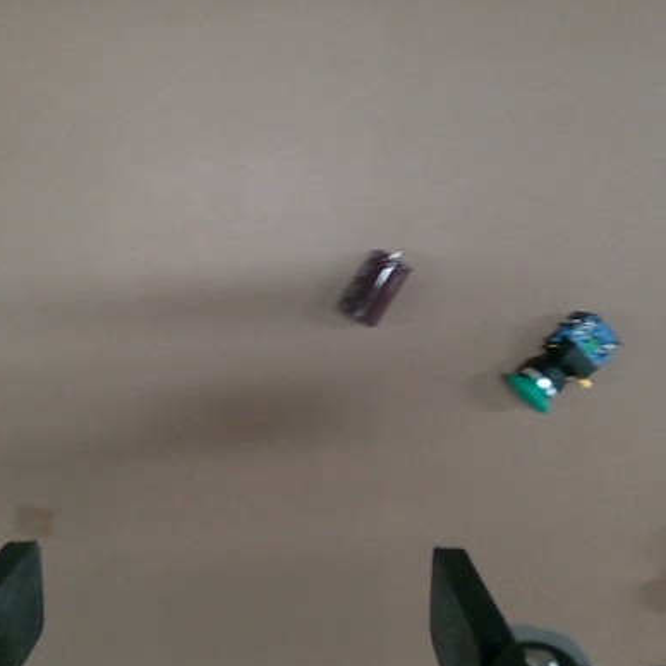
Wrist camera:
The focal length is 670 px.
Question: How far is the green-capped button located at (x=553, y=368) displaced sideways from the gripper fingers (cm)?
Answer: 21.1 cm right.

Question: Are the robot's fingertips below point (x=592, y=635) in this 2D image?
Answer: No.

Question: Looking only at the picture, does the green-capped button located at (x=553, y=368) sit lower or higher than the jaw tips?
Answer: Higher.

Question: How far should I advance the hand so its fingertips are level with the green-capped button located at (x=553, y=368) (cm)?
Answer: About 32.3 cm.

